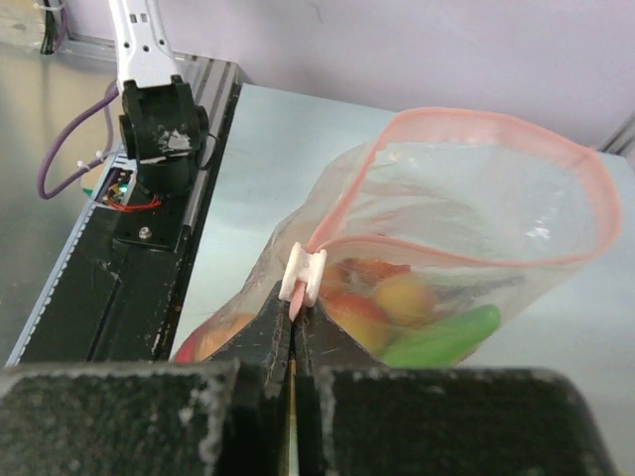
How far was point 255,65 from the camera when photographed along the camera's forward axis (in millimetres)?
742

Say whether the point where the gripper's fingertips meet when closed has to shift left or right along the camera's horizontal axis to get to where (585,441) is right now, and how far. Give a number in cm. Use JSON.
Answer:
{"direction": "right", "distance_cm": 2.8}

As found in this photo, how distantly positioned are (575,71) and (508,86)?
0.105m

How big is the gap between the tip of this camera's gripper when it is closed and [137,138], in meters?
0.338

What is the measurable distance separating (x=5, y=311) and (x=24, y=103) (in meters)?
0.336

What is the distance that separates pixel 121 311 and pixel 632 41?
83.6 centimetres

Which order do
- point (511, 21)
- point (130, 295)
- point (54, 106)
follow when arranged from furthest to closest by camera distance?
point (511, 21), point (54, 106), point (130, 295)

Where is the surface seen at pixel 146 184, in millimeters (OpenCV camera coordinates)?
(-204, -63, 496)

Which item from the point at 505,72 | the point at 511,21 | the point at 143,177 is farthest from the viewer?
the point at 505,72

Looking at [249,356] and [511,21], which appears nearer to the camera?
[249,356]

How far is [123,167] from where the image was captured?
543mm

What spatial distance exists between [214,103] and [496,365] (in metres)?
0.536

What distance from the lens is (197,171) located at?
0.554 m

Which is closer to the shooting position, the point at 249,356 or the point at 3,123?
the point at 249,356

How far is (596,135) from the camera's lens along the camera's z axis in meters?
0.829

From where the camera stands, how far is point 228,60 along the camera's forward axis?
29.00 inches

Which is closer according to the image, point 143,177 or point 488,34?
point 143,177

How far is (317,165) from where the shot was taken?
62.4 centimetres

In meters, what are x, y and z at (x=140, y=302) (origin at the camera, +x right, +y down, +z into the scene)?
(-0.186, 0.068, 0.437)

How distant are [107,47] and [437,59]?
55.2 centimetres

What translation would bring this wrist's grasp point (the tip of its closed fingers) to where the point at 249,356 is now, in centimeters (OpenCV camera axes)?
(-0.5, 0.5, -6.8)

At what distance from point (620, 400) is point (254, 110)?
61.2 cm

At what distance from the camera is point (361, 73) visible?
2.446 ft

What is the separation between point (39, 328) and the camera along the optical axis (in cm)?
39.7

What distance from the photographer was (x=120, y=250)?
1.533 feet

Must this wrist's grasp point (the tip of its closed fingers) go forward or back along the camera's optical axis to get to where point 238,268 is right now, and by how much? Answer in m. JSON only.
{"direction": "forward", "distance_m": 0.343}

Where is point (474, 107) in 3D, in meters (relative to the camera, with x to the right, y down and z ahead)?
(0.285, -0.237, 0.790)
